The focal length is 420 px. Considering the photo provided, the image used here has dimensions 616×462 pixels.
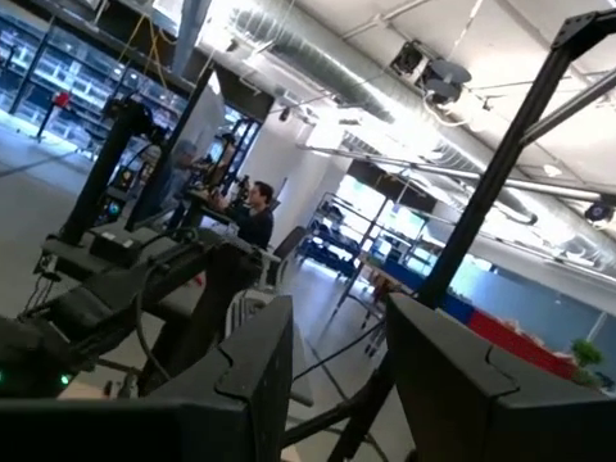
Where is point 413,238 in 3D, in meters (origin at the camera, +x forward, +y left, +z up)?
(5.504, -1.385, -0.096)

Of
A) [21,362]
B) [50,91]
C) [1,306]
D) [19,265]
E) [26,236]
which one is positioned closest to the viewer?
[21,362]

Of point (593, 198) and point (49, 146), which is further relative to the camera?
point (49, 146)

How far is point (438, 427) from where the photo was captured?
3.01 inches

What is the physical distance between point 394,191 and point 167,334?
4.925 meters

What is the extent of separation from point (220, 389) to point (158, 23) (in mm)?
5873

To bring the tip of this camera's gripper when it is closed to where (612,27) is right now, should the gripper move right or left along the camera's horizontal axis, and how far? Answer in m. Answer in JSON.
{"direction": "right", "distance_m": 0.534}

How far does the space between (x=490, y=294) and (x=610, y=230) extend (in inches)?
61.69

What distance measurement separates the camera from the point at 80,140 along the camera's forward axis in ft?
17.098

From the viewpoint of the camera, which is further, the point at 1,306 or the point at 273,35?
the point at 273,35

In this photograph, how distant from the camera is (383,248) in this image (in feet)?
18.369

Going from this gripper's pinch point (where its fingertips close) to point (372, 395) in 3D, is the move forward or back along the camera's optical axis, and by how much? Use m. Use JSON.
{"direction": "forward", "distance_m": 0.693}

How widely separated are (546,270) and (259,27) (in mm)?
4478

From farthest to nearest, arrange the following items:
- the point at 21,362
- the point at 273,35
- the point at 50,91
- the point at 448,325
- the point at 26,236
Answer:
the point at 50,91 > the point at 273,35 > the point at 26,236 > the point at 21,362 > the point at 448,325

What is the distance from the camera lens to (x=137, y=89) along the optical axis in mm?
5232

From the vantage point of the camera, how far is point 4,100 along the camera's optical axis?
5044 millimetres

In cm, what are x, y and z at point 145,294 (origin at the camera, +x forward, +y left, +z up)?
(48.1, 19.1, -7.5)

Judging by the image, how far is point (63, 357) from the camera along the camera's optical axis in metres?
0.401

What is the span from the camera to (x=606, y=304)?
505.4 centimetres

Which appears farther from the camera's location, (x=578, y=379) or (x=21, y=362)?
(x=578, y=379)

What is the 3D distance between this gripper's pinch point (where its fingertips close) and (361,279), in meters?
5.658

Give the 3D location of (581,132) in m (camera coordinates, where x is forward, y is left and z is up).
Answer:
(3.820, -2.486, 0.890)

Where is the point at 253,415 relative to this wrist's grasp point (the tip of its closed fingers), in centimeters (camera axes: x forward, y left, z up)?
(-4.9, 1.5, -0.7)

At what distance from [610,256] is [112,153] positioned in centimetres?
581.7

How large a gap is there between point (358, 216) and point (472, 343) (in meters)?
5.557

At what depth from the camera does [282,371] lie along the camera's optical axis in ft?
0.282

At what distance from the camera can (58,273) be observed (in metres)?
1.033
